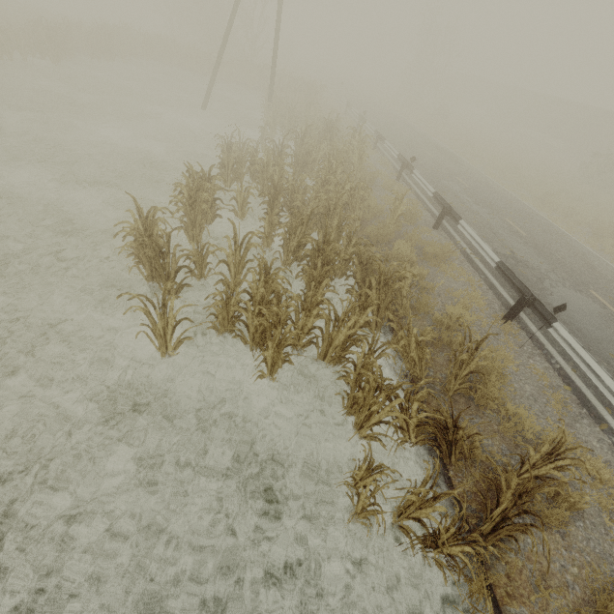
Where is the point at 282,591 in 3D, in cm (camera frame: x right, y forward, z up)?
(-29, 368, -338)

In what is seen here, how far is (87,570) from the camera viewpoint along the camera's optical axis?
3.46 m

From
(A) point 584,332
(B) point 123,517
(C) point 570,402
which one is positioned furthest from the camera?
(A) point 584,332

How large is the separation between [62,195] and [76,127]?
6.16 meters

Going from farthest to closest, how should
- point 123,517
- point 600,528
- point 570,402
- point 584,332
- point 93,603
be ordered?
point 584,332
point 570,402
point 600,528
point 123,517
point 93,603

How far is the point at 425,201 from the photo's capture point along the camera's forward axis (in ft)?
44.2

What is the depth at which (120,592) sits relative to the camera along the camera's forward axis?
3394 mm

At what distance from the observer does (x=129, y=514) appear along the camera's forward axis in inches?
153

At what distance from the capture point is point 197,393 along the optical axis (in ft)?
17.3

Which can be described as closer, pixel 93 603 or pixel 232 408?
pixel 93 603

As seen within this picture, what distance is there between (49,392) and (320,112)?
1980cm

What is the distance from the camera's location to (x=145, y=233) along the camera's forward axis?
6.49 m

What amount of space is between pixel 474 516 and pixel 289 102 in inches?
853

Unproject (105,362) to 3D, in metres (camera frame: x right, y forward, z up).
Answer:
(-3.47, 5.33, -0.95)

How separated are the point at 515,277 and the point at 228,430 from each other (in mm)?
7932

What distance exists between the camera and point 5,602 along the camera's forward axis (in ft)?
10.4

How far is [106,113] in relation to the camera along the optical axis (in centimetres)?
1454

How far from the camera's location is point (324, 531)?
4215mm

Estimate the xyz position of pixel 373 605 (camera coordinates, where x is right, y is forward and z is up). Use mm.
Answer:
(808, 3766, -3632)

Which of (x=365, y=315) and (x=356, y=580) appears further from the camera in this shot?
(x=365, y=315)
